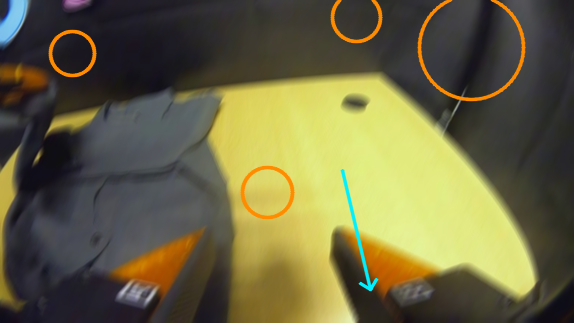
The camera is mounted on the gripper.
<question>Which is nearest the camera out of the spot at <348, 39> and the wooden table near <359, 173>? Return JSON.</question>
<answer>{"estimate": "wooden table near <359, 173>"}</answer>
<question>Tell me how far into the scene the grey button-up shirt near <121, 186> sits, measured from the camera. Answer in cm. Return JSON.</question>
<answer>{"estimate_cm": 30.0}</answer>
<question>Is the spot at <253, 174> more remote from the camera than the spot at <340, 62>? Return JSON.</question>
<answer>{"estimate": false}</answer>
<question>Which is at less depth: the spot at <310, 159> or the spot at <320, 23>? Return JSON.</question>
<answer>{"estimate": "spot at <310, 159>"}</answer>
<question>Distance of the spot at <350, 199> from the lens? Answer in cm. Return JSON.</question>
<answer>{"estimate_cm": 30.0}</answer>
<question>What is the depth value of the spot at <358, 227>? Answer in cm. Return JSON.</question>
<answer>{"estimate_cm": 26.8}</answer>
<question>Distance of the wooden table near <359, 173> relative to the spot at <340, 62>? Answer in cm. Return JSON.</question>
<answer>{"estimate_cm": 35.3}</answer>
